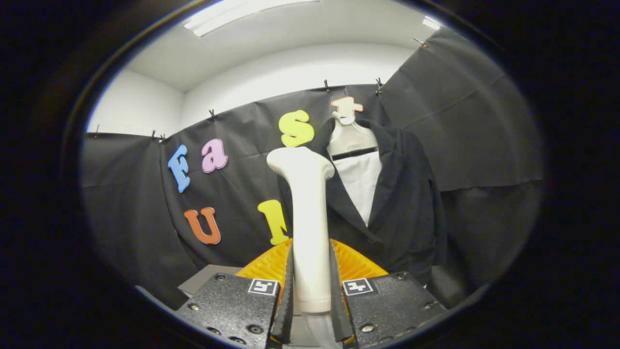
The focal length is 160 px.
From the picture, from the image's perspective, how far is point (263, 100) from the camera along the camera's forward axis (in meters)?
0.833

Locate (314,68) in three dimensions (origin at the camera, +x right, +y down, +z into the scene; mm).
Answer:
(0, -967, 912)

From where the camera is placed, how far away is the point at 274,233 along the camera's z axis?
0.827m

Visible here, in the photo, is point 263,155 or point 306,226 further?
point 263,155

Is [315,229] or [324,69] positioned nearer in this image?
[315,229]

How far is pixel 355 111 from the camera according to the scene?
0.887m

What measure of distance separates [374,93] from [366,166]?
93.2 cm

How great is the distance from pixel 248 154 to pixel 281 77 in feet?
2.305

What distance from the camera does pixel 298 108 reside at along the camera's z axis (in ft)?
2.813

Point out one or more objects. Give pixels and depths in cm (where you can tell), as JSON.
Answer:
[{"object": "white hanger", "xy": [351, 138]}, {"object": "black jacket", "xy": [402, 204], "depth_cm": 33.0}, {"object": "ceiling light", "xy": [232, 17]}, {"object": "white garment steamer", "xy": [310, 223], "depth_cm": 12.6}]

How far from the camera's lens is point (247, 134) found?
32.68 inches

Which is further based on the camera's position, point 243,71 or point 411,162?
point 243,71

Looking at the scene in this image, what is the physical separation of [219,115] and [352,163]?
0.936 m

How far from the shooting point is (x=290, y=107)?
853mm

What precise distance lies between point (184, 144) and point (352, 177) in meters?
1.096

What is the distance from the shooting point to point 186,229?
29.67 inches

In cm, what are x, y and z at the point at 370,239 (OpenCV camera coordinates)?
(12.8, 16.1, 31.0)

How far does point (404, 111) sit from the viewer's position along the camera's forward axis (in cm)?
68.1
